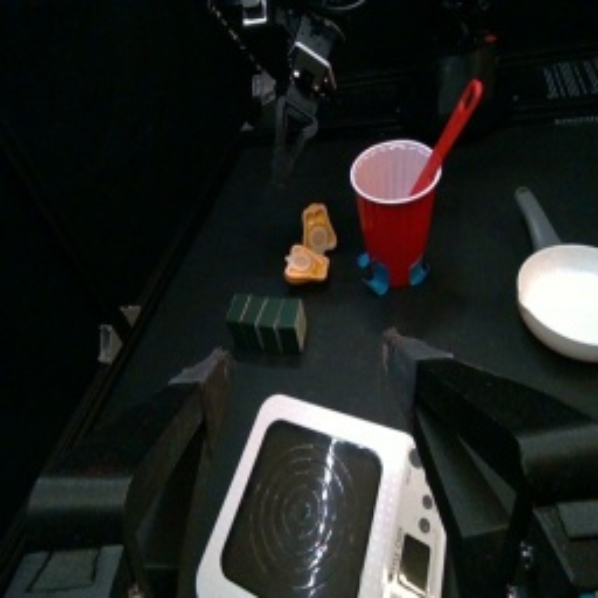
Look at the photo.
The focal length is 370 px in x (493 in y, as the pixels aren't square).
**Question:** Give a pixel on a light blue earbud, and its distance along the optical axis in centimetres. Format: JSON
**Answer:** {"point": null, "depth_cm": null}

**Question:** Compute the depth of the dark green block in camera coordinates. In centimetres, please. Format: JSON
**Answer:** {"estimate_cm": 40.1}

